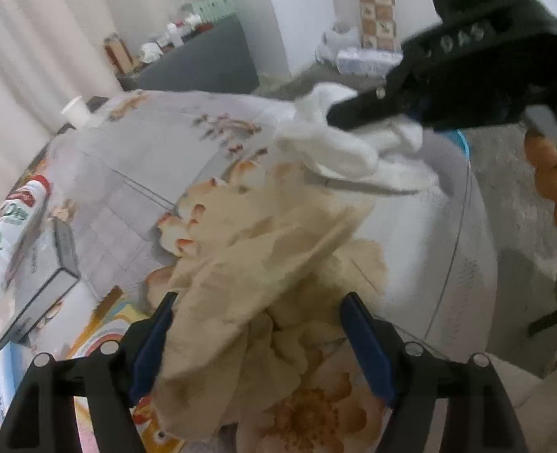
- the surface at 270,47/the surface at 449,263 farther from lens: the surface at 270,47
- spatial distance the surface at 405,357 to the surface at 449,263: 9.4 centimetres
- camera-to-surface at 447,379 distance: 5.6 centimetres
